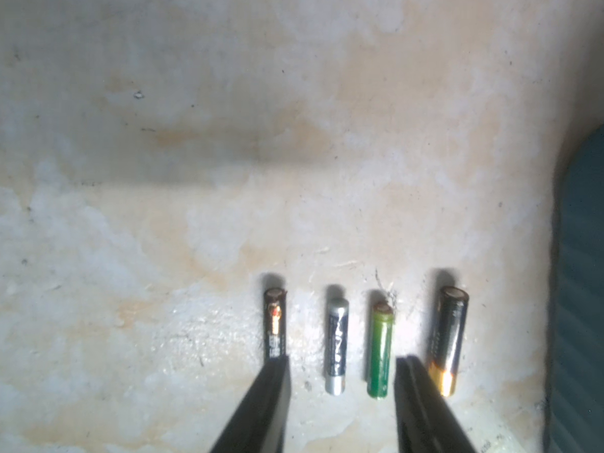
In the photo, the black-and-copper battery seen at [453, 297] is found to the right of the gripper.
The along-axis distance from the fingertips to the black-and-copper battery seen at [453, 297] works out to 59 mm.
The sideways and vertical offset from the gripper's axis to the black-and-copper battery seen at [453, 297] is 49 mm right and 33 mm down.
